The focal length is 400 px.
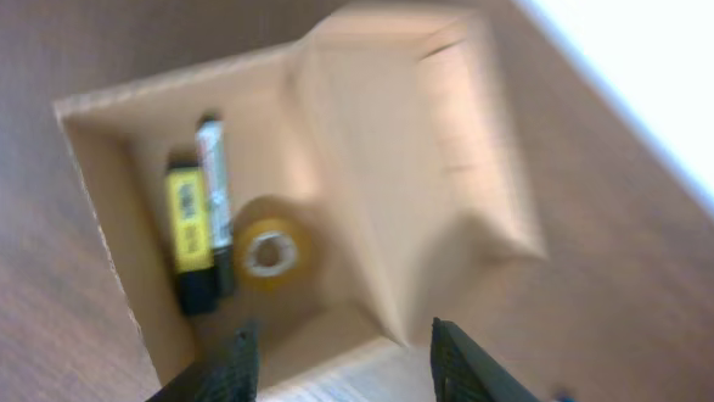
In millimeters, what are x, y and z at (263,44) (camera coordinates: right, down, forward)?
(-77, -128, 318)

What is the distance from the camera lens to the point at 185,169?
0.958ft

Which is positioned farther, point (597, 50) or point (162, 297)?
point (597, 50)

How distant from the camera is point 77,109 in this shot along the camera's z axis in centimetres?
20.1

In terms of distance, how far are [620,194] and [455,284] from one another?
0.780 feet

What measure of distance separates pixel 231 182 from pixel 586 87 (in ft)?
1.160

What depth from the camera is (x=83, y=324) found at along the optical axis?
11.47 inches

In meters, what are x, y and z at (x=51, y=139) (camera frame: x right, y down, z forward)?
(-0.225, -0.045, 0.282)

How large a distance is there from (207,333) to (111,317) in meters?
0.072

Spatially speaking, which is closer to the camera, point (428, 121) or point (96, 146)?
point (96, 146)

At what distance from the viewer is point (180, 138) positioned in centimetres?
30.3

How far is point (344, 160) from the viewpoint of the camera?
236 millimetres

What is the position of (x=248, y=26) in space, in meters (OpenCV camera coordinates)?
(-0.088, -0.141, 0.314)

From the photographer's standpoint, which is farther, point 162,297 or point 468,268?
point 468,268

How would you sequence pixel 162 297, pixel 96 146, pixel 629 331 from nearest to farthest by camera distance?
pixel 96 146
pixel 162 297
pixel 629 331

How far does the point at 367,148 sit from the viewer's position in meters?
0.251

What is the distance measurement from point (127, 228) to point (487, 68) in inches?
12.77

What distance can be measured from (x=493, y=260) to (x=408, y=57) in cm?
17.4

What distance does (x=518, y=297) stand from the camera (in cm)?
38.2

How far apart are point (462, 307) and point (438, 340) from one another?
20.0cm

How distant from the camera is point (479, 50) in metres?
0.365

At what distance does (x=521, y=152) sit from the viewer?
1.242 ft

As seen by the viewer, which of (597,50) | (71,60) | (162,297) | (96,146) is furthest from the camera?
(597,50)
